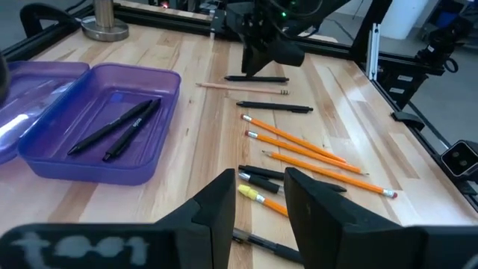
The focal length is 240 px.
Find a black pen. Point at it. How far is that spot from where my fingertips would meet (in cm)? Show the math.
Where the fingertips would meet: at (263, 179), depth ≈ 11.0 cm
Black pen: at (108, 128), depth ≈ 31.9 cm
Ahead = object depth − fingertip depth = 31.9 − 11.0 = 20.9 cm
Right of the fingertips ≈ -18.5 cm
Down from the fingertips ≈ -3.1 cm
Distance = √(ahead² + right² + down²) = √(20.9² + (-18.5)² + (-3.1)²) = 28.1 cm
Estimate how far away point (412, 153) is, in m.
0.409
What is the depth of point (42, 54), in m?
0.443
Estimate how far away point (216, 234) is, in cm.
5.9
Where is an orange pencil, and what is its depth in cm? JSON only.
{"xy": [387, 193], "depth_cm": 32.4}
